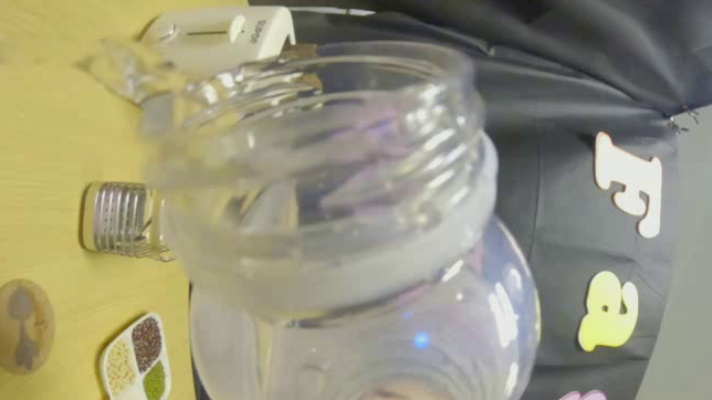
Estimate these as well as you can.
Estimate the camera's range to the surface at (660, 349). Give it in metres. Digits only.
1.011
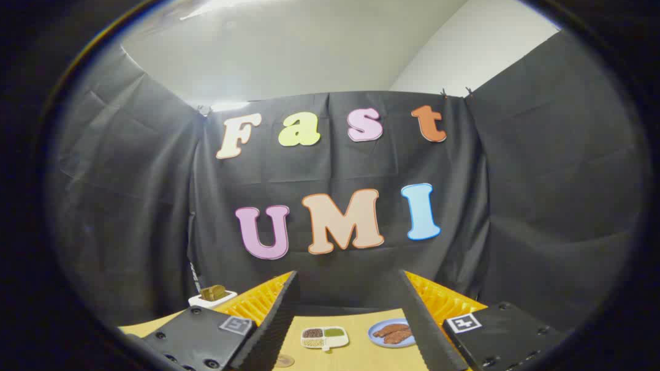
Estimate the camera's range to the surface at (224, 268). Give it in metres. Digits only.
0.914
